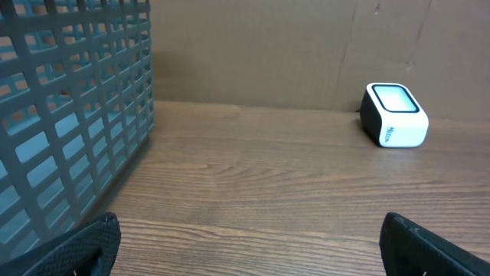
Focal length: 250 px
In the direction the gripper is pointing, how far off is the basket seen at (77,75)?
145 millimetres.

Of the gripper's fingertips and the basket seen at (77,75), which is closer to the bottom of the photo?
The gripper's fingertips.

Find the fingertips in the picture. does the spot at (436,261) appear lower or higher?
Lower.

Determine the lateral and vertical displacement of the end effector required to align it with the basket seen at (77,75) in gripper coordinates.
Left by 146 millimetres, then up by 27 millimetres.

